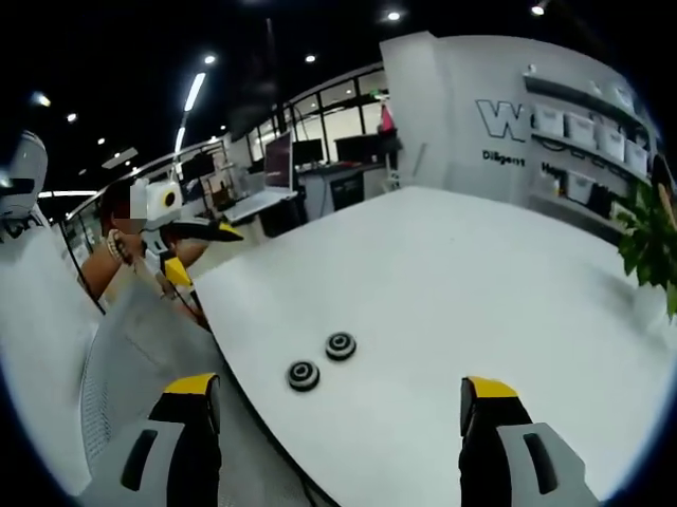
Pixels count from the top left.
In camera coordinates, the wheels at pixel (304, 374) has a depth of 25.9 cm.
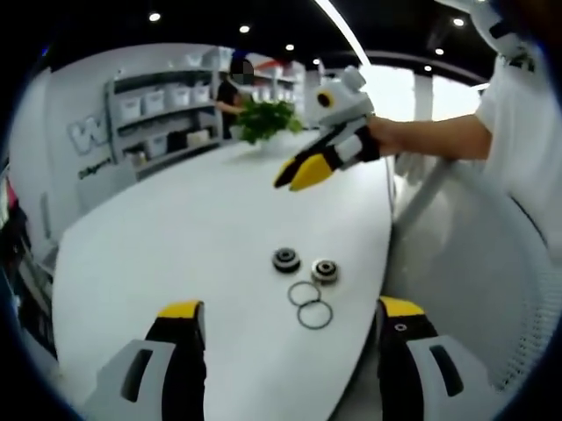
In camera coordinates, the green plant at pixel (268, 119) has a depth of 79.7 cm.
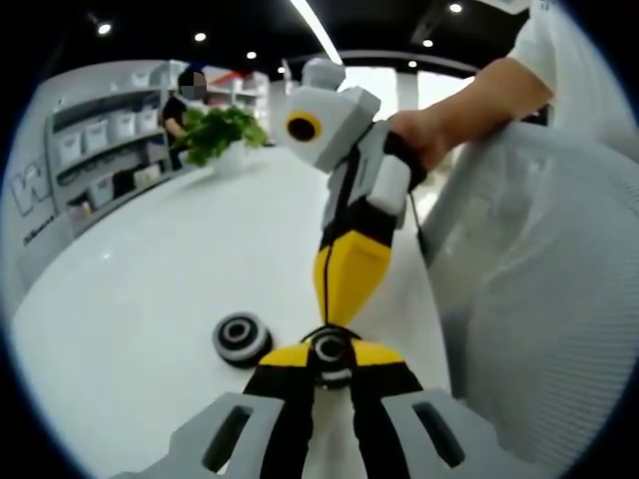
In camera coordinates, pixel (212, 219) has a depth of 36.6 cm.
